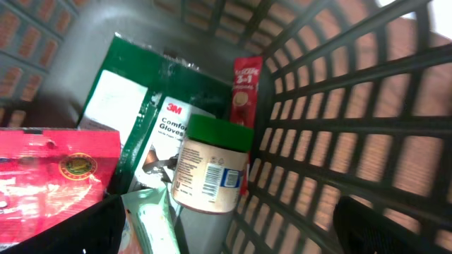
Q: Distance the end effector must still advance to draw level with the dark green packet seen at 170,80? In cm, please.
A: 17.8 centimetres.
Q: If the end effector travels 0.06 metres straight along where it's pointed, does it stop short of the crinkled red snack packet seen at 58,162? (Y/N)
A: Y.
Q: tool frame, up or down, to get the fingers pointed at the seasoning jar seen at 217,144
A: Down.
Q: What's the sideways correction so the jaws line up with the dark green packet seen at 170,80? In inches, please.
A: 2.5 inches left.
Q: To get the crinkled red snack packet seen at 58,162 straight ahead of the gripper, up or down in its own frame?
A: Down.
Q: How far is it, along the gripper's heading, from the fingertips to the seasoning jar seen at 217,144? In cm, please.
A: 10.4 centimetres.
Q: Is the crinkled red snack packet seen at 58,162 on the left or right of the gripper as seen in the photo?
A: Left.
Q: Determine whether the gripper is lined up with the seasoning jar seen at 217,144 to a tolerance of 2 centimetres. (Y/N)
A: N.
